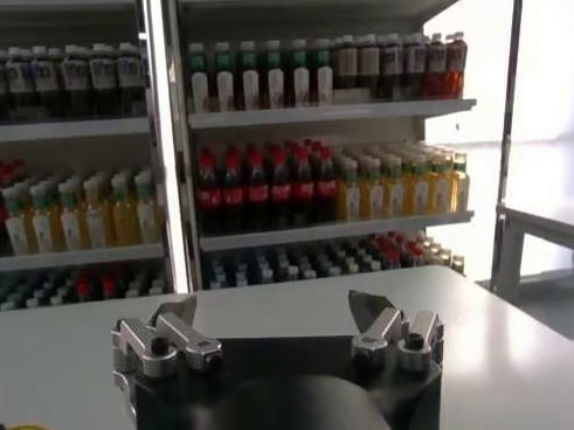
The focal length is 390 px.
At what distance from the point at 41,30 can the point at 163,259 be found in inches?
33.39

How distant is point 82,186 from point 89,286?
1.000ft

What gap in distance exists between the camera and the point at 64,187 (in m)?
1.067

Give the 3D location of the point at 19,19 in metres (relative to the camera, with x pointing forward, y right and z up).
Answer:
(1.097, -0.790, 0.577)

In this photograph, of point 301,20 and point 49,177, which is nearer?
point 49,177

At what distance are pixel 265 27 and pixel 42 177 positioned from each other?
0.905m

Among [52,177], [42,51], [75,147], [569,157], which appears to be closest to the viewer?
[42,51]

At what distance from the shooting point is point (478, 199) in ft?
6.072

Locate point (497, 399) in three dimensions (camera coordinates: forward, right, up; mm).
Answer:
(379, 202, -177)

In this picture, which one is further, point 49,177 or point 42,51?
point 49,177

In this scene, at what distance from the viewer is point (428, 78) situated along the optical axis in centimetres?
122.0

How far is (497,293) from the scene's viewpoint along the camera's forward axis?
118.1 centimetres

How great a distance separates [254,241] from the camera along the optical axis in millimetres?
1166

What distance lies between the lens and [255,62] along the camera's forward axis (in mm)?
1126

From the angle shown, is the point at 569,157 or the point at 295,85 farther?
the point at 569,157

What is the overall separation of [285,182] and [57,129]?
0.653 meters

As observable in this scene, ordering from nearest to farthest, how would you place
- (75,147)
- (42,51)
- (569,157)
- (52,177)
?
(42,51)
(52,177)
(75,147)
(569,157)

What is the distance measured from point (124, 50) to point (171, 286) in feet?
2.183

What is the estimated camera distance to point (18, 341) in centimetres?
49.1

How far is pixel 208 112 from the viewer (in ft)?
3.693

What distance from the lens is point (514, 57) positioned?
1110 millimetres

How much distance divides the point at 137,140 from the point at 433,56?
102.5cm

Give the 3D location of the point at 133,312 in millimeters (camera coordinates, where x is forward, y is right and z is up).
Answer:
(559, -227, -144)
